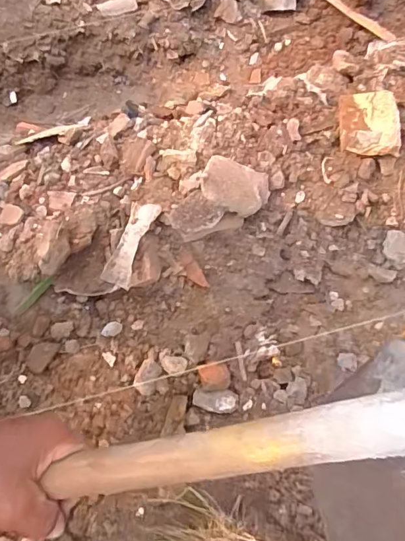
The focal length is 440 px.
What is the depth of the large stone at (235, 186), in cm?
83.4
